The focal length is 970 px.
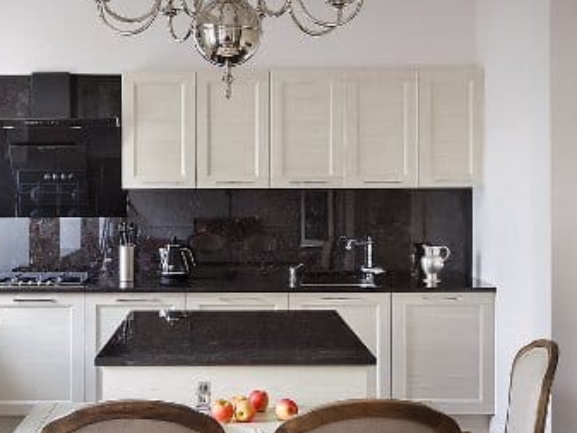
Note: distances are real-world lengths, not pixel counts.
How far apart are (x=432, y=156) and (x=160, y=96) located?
161 centimetres

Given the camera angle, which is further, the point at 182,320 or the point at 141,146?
the point at 141,146

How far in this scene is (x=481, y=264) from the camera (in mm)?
5864

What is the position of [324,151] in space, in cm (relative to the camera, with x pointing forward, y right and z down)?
(566, 20, -38)

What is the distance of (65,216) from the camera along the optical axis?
5.74 meters

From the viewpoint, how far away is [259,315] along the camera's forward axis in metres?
4.19

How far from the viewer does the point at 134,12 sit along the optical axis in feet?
18.8

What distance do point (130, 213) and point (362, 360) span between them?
9.86ft

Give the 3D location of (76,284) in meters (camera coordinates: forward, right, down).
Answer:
(5.41, -1.19, 0.38)

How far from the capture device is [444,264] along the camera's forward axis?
19.2 ft

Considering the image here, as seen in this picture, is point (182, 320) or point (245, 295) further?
point (245, 295)

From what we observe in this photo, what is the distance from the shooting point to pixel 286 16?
5.54 metres

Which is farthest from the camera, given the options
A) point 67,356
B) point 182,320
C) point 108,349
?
point 67,356

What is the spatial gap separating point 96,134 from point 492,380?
2639 mm

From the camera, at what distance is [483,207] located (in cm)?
579

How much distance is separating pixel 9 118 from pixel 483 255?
2913 millimetres

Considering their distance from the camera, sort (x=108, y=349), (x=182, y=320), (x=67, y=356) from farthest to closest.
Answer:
(x=67, y=356), (x=182, y=320), (x=108, y=349)

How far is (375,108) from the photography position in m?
5.67

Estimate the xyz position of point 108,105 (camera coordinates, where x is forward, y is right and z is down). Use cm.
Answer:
(578, -108, -67)

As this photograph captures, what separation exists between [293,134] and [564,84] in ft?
5.54

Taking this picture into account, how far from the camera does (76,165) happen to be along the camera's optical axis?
559 centimetres

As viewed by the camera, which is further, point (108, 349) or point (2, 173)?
point (2, 173)

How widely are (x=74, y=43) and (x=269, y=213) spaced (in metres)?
1.56
